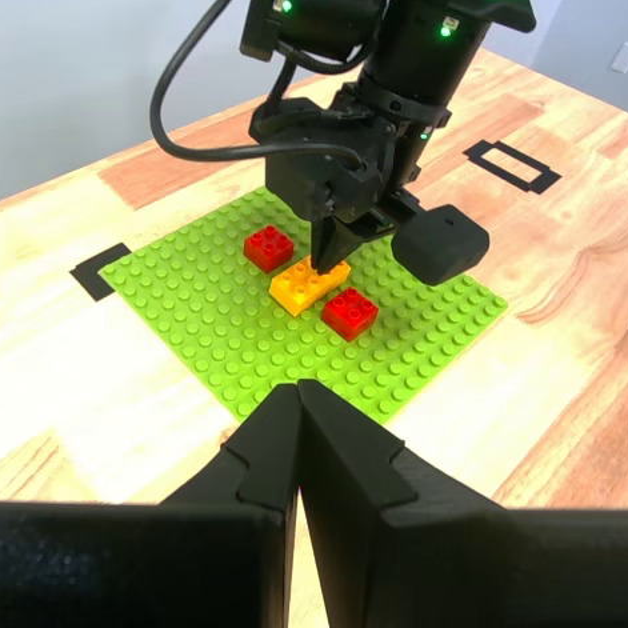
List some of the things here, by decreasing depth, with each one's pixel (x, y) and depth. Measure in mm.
1. red lego brick: [268, 248], 452 mm
2. green lego baseplate: [194, 286], 440 mm
3. red lego brick: [350, 314], 409 mm

